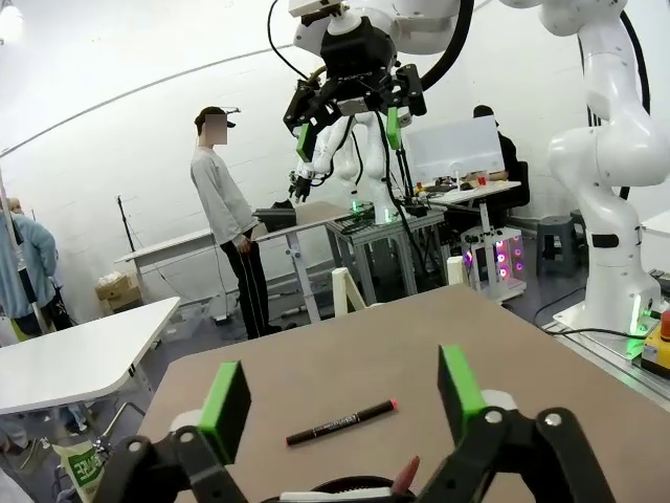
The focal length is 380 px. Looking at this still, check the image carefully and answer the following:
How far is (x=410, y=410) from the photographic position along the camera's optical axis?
413mm

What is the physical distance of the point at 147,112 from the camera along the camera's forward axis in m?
3.607

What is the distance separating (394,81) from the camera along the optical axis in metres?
0.371

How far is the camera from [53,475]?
1655 mm

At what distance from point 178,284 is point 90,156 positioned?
1.852m

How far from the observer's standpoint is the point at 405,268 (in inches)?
90.81

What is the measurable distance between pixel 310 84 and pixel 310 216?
2002 millimetres

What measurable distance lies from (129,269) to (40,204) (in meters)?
1.524

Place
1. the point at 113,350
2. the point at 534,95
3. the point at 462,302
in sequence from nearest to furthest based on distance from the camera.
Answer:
the point at 462,302
the point at 113,350
the point at 534,95

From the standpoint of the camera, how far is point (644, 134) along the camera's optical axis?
1.454 ft

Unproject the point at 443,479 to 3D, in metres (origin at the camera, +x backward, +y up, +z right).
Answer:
(-0.078, -0.052, 0.026)

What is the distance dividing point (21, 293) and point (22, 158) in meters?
2.750

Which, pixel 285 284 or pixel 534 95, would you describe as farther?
pixel 285 284

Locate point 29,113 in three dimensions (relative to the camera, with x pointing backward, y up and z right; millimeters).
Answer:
(-3303, 1805, -3751)

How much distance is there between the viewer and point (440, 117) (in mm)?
3885

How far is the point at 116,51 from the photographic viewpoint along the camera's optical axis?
3.360 metres

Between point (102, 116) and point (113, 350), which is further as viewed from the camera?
point (102, 116)

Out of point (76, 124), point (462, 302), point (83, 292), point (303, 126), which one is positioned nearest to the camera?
point (303, 126)

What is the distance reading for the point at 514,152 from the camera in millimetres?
2707

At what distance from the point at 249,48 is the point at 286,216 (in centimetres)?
260.2

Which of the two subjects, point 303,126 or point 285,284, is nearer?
point 303,126

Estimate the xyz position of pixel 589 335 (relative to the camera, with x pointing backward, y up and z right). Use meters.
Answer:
(-0.626, -0.148, 0.504)

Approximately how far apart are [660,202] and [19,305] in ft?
12.359
